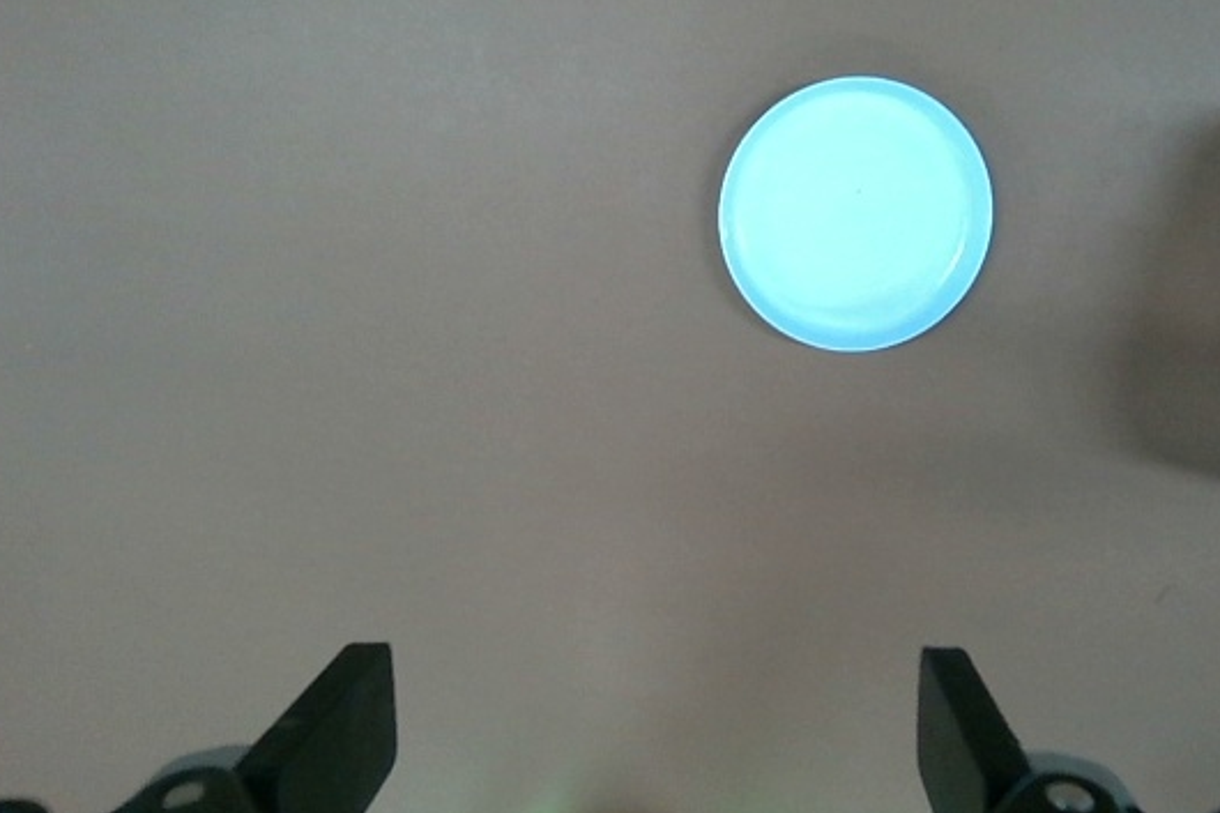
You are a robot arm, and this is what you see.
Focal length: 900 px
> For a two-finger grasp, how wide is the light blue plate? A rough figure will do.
185 millimetres
